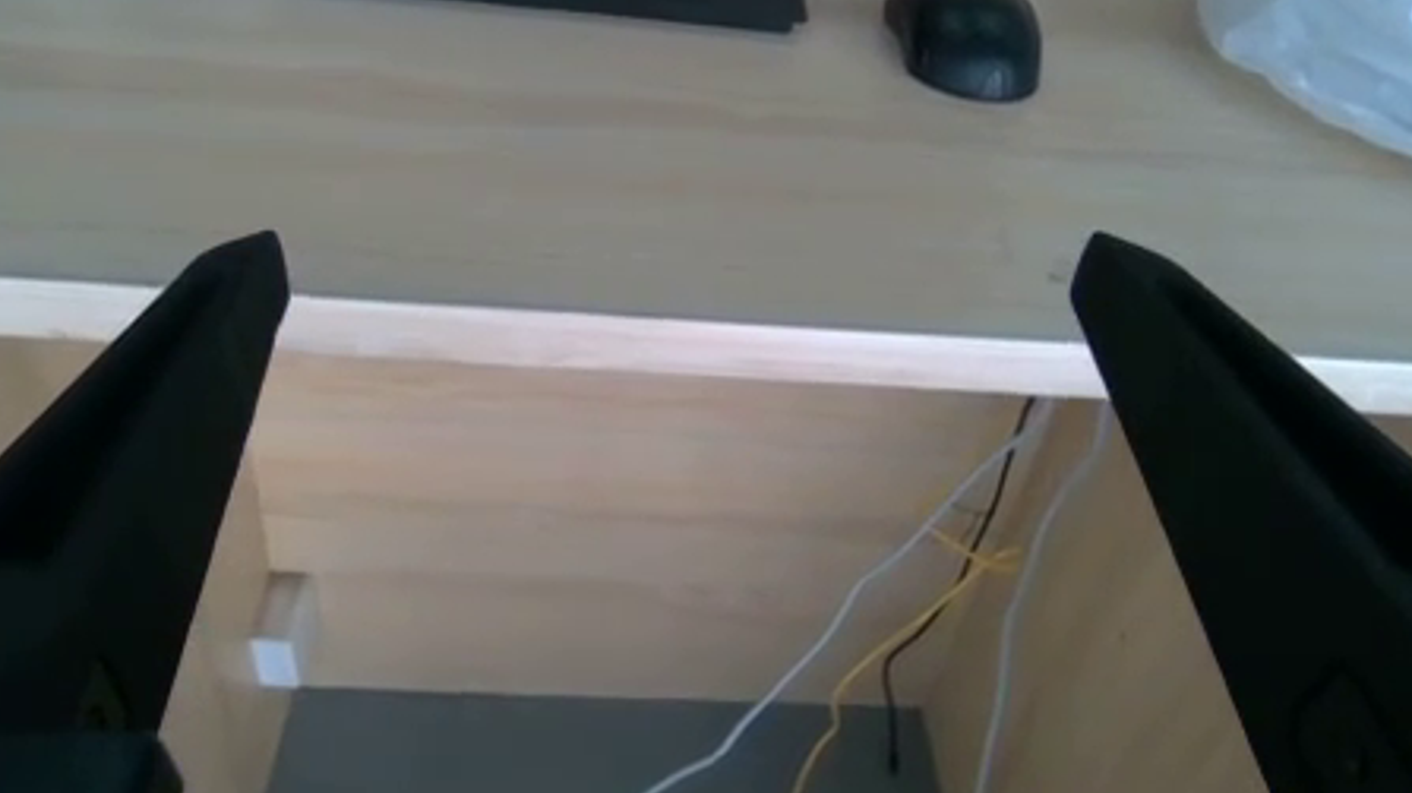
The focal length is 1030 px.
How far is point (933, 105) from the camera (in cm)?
36.7
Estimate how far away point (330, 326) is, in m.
0.254
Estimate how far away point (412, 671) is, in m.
1.135
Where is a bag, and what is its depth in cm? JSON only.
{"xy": [1353, 14], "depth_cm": 35.8}
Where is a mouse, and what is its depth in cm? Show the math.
Location: (961, 17)
Edges: (888, 25), (1039, 44)
Apparent span = √((1039 - 888)² + (44 - 25)²) = 152 px
Real span ≈ 5.6 cm
Distance = focal length × real span / apparent span = 1030 × 5.6 / 152 = 37.9 cm
